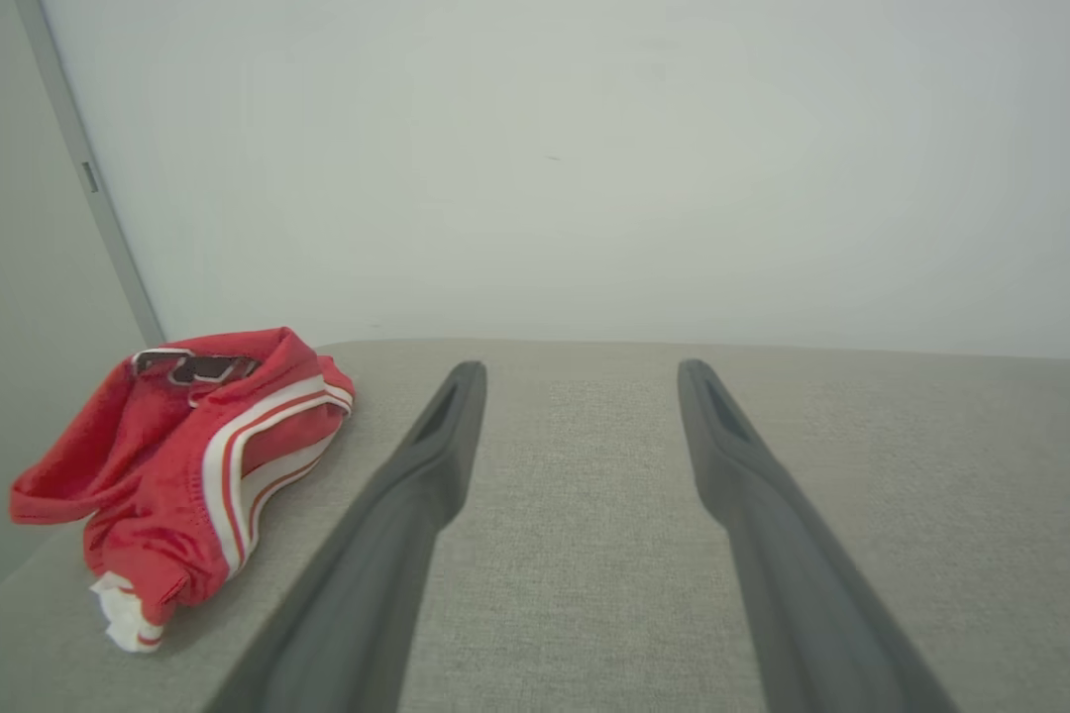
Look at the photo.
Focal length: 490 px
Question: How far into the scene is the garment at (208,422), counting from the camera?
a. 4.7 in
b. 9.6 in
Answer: b

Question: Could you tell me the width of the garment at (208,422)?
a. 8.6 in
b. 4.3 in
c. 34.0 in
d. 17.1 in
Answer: b

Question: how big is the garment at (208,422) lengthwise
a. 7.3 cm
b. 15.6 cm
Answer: b

